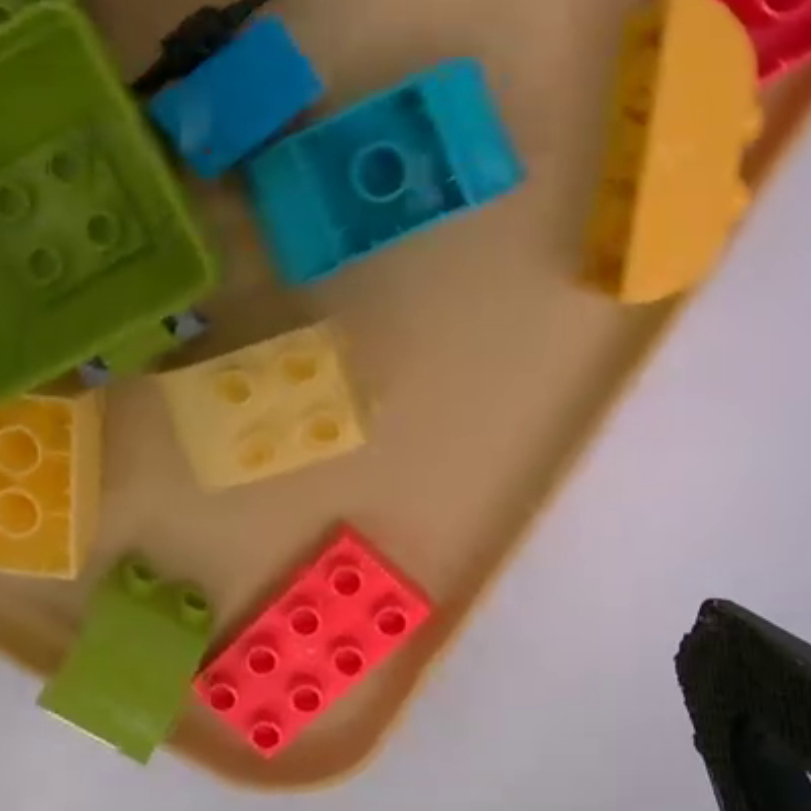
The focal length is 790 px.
Query: I'd like the distance from the camera to the deeper yellow brick near column 27, row 481.
Result: 199 mm.
Query: How far forward until the jaws are level with the rounded yellow block?
Result: 94 mm.
Query: How far ahead along the tool axis is the pale yellow studs-up brick near column 262, row 408 from the TCP?
Result: 96 mm.
Query: In the gripper's own frame, what is the left/right and up/down move toward the rounded yellow block?
Result: 81 mm to the right, then 40 mm up.
Query: lateral offset of the deeper yellow brick near column 27, row 481 from the end effector's fingertips.
Result: 68 mm to the left.
